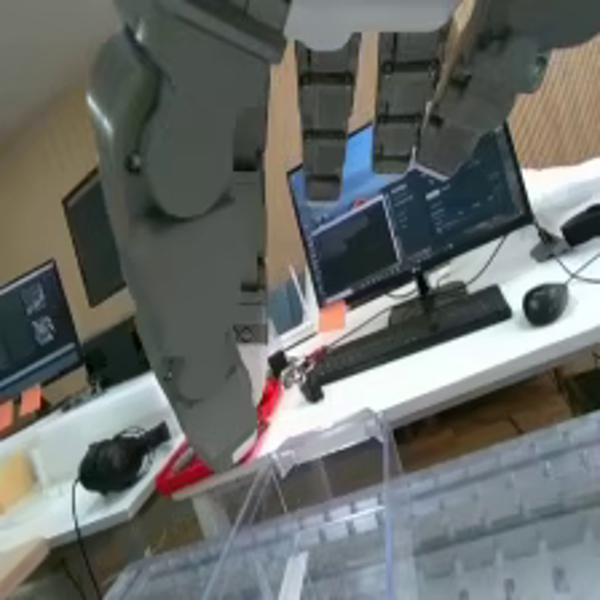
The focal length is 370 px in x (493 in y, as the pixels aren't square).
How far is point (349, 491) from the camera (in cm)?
31.0
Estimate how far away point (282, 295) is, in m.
2.476
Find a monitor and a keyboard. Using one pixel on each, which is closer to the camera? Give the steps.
Monitor: pixel (362, 245), depth ≈ 97.6 cm
Keyboard: pixel (470, 314), depth ≈ 73.7 cm
Comparison: 73.7 < 97.6
Answer: keyboard
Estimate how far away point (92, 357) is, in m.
1.225
